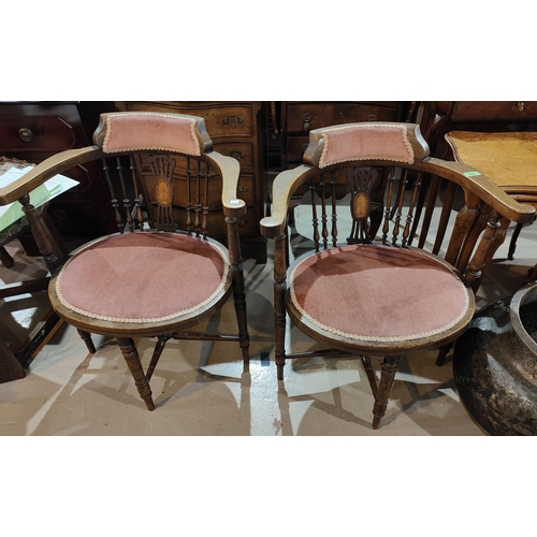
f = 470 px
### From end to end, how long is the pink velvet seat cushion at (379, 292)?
Taking its longest dimension, the pink velvet seat cushion at (379, 292) measures about 44.9 cm.

